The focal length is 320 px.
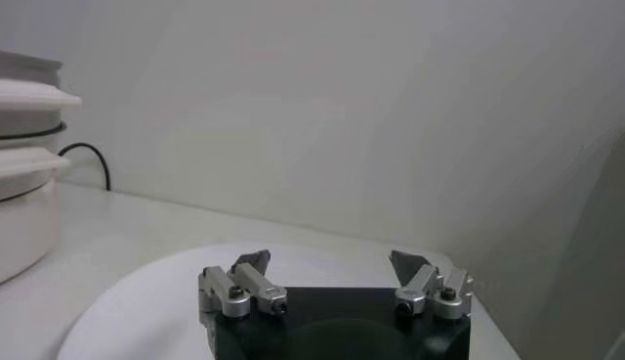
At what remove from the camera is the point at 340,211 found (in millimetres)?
587

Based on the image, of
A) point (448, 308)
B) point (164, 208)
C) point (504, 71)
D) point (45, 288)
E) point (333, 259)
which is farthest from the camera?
point (164, 208)

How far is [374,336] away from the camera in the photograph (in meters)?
0.129

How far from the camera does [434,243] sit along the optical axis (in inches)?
23.09

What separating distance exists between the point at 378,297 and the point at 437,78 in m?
0.459

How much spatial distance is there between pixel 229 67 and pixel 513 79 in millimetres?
469

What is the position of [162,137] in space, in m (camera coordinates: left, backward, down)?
(0.282, -0.584, -0.080)

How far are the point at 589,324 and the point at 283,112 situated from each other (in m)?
0.691

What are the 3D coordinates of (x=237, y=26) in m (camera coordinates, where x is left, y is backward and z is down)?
(0.131, -0.532, -0.258)

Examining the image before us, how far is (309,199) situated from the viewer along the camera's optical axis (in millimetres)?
586

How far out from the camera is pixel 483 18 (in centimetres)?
49.7

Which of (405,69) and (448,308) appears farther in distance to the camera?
(405,69)

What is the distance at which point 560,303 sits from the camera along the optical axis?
0.594m

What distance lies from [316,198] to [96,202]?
383mm

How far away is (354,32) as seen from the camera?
1.698 feet

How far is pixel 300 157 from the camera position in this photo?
0.570 metres

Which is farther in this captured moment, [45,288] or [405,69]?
[405,69]

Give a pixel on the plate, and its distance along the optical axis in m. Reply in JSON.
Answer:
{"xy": [147, 303], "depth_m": 0.302}
